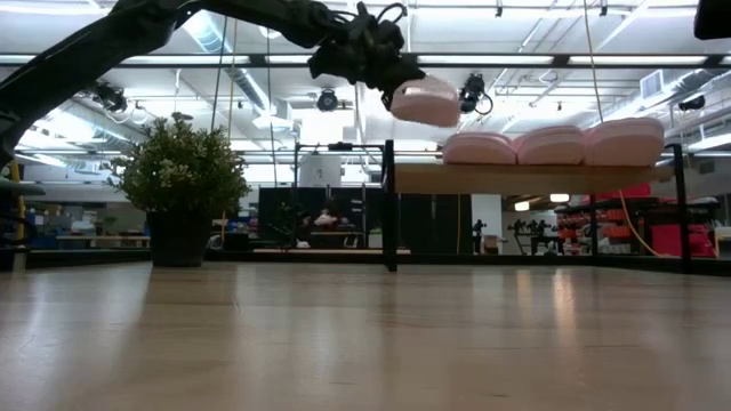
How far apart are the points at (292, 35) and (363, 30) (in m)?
0.159
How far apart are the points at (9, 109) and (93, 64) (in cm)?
9.7
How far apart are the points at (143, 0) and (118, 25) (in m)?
0.044
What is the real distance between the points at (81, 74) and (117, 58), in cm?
5.5
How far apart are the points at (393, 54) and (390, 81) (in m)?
0.042
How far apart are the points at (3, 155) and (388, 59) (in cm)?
50.7
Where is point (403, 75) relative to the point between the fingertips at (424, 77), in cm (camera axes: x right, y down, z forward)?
-3.2, -0.2, 0.1
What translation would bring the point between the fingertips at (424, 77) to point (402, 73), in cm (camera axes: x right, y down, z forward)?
-3.4, -0.6, 0.2
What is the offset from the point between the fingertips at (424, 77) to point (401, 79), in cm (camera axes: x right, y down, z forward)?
-3.5, 0.1, 0.7
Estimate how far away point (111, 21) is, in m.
0.455
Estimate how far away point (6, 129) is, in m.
0.390
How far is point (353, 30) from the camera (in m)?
0.545
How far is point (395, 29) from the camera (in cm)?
62.6
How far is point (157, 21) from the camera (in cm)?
47.5
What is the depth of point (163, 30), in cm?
49.2
